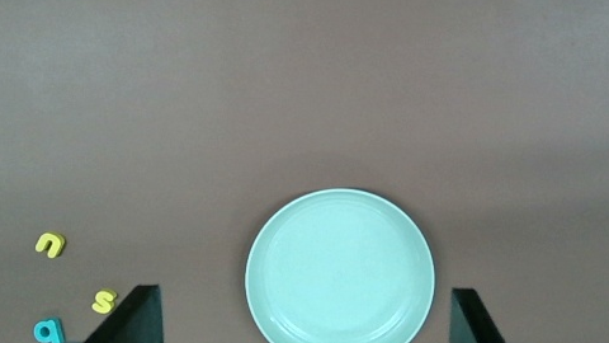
The blue plate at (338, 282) is located 15.4 in from the end effector's fingertips.
